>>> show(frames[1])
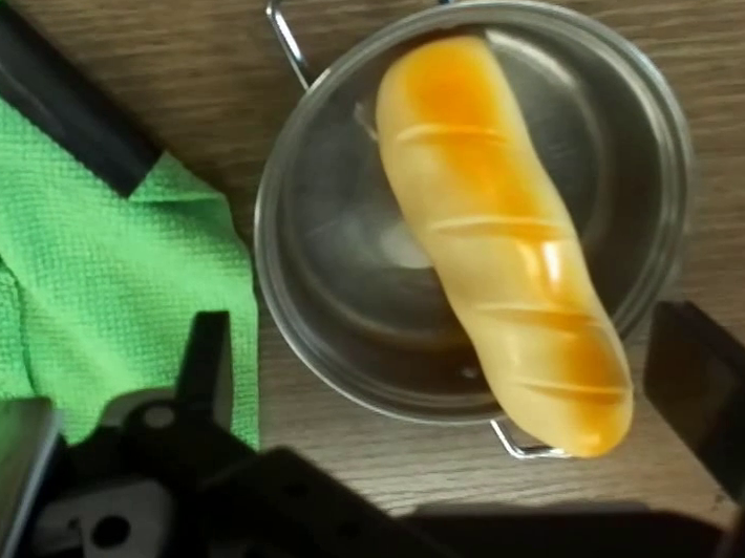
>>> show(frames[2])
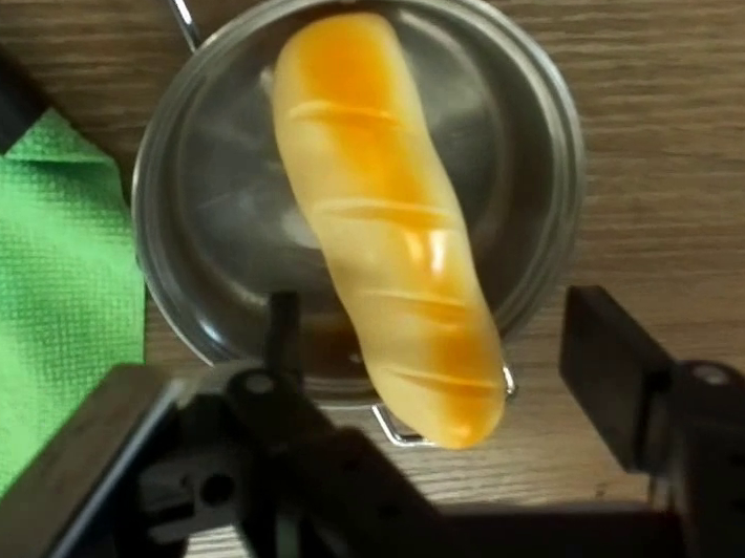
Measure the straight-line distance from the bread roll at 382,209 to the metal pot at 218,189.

Somewhere around 0.049 m.

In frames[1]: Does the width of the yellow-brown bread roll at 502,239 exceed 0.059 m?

No

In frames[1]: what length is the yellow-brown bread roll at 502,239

0.098 m.

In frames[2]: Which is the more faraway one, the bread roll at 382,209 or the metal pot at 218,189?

That's the metal pot.

